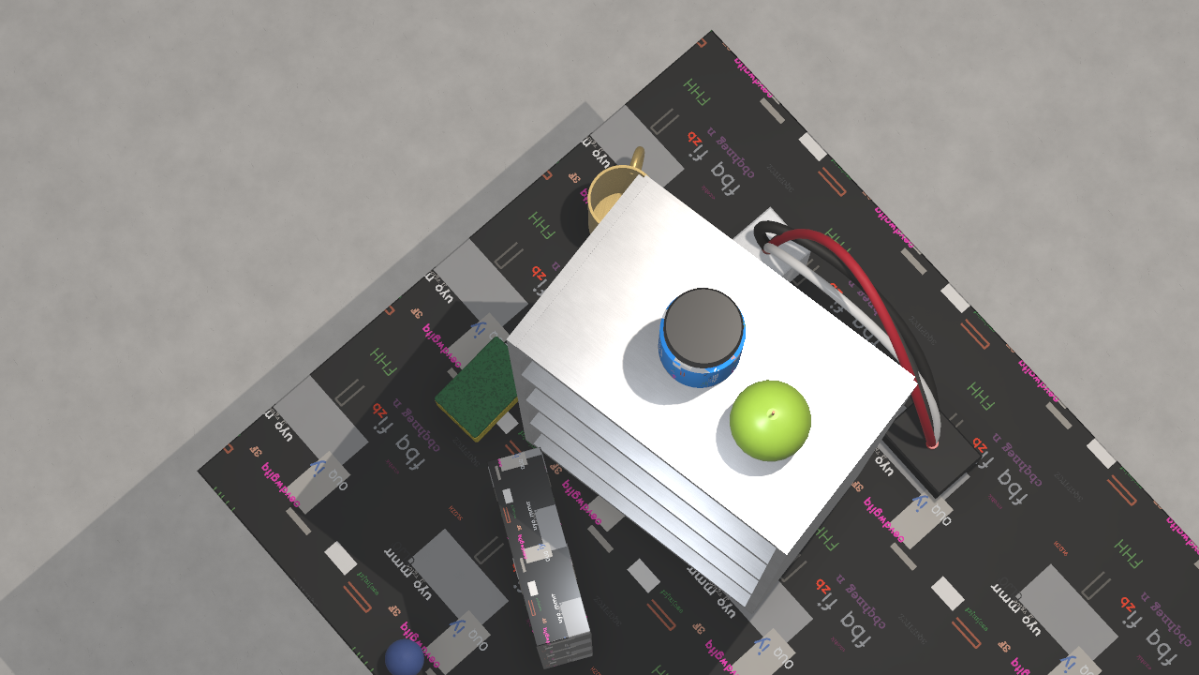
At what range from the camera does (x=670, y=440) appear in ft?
7.45

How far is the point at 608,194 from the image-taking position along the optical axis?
2.88 m

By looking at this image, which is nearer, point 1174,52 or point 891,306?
point 891,306

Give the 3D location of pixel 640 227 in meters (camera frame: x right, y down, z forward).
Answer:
(0.037, -0.100, 2.310)

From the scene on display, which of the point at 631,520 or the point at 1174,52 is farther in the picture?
the point at 1174,52

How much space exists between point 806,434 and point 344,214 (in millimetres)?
1652

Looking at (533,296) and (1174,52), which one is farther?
(1174,52)

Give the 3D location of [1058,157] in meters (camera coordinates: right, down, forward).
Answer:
(0.684, -0.268, 3.770)

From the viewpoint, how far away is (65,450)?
3686 millimetres

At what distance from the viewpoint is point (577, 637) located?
2.51m

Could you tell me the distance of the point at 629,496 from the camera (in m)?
2.67

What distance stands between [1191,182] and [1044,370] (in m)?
0.36

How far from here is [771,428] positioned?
7.238ft

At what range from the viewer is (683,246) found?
2307mm

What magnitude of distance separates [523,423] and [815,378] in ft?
1.72

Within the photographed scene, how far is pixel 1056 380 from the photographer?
3.70m

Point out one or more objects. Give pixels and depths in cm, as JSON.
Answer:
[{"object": "jar", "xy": [702, 337], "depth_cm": 219.1}, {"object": "box", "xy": [541, 558], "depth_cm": 250.4}]

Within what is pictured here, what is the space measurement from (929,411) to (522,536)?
507mm
